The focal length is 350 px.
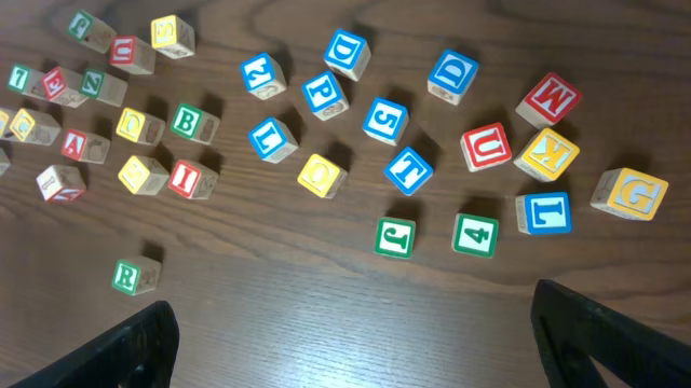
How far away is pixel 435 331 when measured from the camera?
0.307m

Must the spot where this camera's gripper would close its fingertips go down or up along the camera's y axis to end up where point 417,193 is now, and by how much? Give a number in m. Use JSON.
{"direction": "up", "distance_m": 0.034}

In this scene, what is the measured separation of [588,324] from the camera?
72 mm

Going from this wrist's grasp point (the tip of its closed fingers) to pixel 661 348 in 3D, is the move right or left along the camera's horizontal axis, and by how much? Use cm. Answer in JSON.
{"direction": "right", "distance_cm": 5.5}

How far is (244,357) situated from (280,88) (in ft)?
0.888

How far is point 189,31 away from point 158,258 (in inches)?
9.69

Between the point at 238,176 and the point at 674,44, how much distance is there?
0.391 m

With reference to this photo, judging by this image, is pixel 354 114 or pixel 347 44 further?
pixel 354 114

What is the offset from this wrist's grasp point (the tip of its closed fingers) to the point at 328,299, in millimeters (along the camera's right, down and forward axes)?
(-12, 66, 237)

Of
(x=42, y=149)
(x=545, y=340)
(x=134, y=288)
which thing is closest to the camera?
(x=545, y=340)

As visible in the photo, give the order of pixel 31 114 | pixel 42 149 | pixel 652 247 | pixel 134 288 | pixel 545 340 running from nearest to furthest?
pixel 545 340 < pixel 652 247 < pixel 134 288 < pixel 31 114 < pixel 42 149

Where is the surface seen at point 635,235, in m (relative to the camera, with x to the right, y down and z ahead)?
(0.232, 0.034, 0.275)

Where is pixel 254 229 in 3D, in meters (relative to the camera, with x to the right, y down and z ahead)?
(-0.088, 0.037, 0.353)

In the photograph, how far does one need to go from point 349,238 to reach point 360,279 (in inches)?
1.54

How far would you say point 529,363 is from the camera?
288mm

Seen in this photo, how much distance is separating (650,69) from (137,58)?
47.4 centimetres

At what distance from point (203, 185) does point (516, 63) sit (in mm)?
311

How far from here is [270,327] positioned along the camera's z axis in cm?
34.5

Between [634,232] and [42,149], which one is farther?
[42,149]

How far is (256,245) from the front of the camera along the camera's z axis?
35.2 cm

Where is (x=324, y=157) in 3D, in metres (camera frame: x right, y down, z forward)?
(-0.016, -0.030, 0.310)

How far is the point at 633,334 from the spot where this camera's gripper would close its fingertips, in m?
0.063

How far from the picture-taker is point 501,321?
0.295 metres

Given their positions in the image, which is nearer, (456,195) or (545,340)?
(545,340)

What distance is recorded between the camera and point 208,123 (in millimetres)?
352

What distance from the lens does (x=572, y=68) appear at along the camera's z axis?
0.291m

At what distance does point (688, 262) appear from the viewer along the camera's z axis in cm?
26.6
